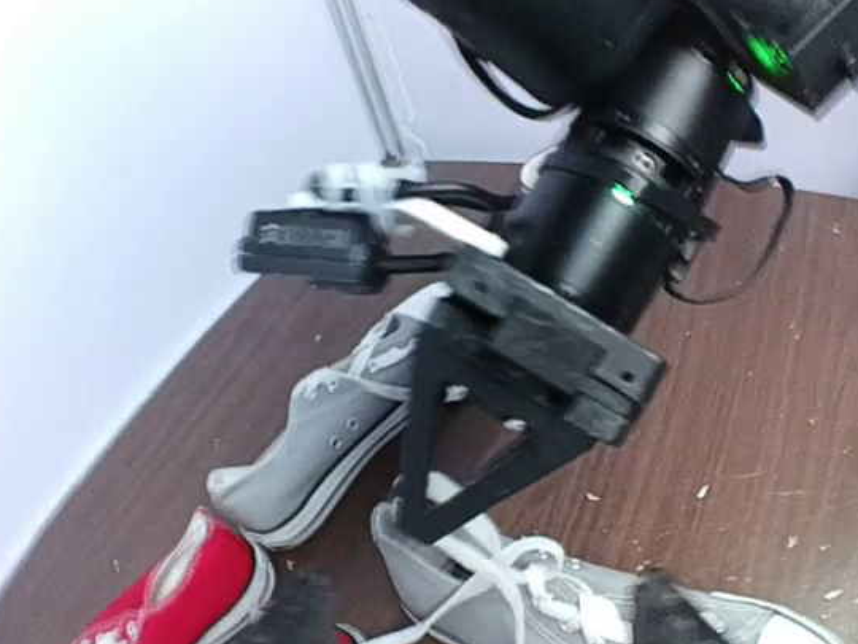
<question>In standard image coordinates, where y grows downward, which of the grey shoe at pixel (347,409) or the red sneaker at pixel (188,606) has the larger y value?</question>
<answer>The red sneaker</answer>
<question>If you swept your eyes down from the top edge of the picture, which of the red sneaker or the grey shoe would you come to first?</question>
<answer>The grey shoe</answer>
<question>If someone blew on the red sneaker from the side facing the middle of the photo, which way would it drift in the image, right or left?</question>
<answer>Left</answer>
<question>Sorting the red sneaker and the grey shoe by pixel x in ascending order, which comes first, the grey shoe or the red sneaker?</question>
<answer>The red sneaker</answer>
